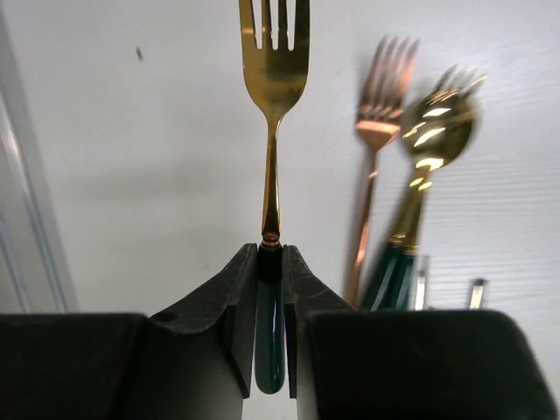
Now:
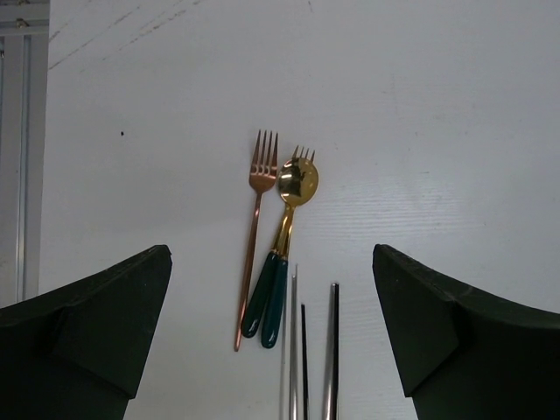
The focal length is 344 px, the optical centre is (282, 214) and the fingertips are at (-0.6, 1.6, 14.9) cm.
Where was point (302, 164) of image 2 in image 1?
[452, 100]
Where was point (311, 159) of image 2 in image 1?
[472, 90]
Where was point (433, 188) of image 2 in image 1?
out of view
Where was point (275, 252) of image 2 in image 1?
[397, 244]
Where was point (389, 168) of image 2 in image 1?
out of view
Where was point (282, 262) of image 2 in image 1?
[406, 258]
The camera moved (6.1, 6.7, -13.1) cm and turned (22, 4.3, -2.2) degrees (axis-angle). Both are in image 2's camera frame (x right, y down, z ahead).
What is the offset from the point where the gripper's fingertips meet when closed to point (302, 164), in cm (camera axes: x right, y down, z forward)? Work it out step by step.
Same point in image 1: (452, 100)
Lens distortion: small
Without the rotation = (452, 100) rotated by (-22, -4.3, 2.2) degrees = (416, 243)
Shift in x = 416 - 302 = 114 px
Pixels from centre = 416 - 282 = 134 px
Depth = (focal length · move right - pixels from centre · move ahead) / shift = (344 · 6.1 - 134 · (-13.1)) / 114 = (2098.4 - (-1755.4)) / 114 = 3853.8 / 114 = 33.8 cm
Right of the camera = (x - centre x) · depth / focal length = (302 - 282) · 33.8 / 344 = 2.0 cm
Down from the camera = (y - centre y) · depth / focal length = (164 - 214) · 33.8 / 344 = -4.9 cm
Offset = (right, down, depth) - fingertips = (2.0, -4.9, 33.8) - (-0.6, 1.6, 14.9) = (2.6, -6.5, 18.9) cm
If I closed now, would that point be between the fingertips? no
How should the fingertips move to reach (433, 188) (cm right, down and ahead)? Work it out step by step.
Same point in image 1: out of view, so can't triangulate
Depth by eye ≈ 35.6 cm
Right of the camera ≈ 15.8 cm
Down from the camera ≈ -2.7 cm
Offset = (right, down, depth) - fingertips = (15.8, -2.7, 35.6) - (-0.6, 1.6, 14.9) = (16.4, -4.3, 20.7) cm
If I closed now, would that point be between the fingertips? no
